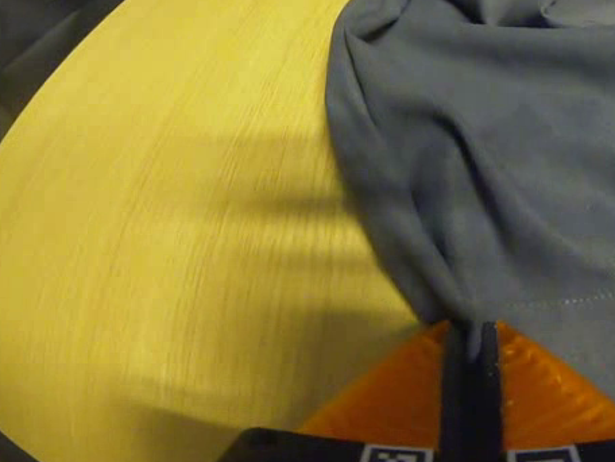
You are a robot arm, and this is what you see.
Estimate the camera's range to point (356, 308).
(a) 0.170 meters (b) 0.352 meters
Answer: (a)
Estimate the camera's range to point (275, 314).
(a) 0.180 meters (b) 0.263 meters (c) 0.123 meters
Answer: (a)
Estimate the camera's range to point (591, 120).
(a) 0.024 meters (b) 0.086 meters (c) 0.163 meters (d) 0.046 meters
Answer: (c)
Estimate the camera's range to point (602, 437).
(a) 0.071 meters (b) 0.034 meters (c) 0.017 meters
Answer: (a)
